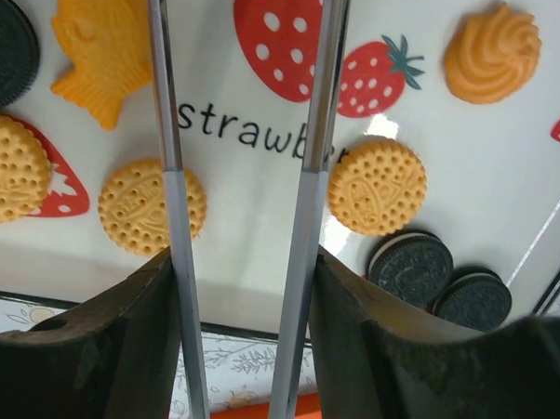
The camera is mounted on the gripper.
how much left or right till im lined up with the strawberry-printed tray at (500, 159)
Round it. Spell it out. Thirteen centimetres to the right.
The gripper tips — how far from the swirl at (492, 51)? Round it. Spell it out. Thirteen centimetres.
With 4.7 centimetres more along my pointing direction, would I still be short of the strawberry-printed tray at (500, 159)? Yes.
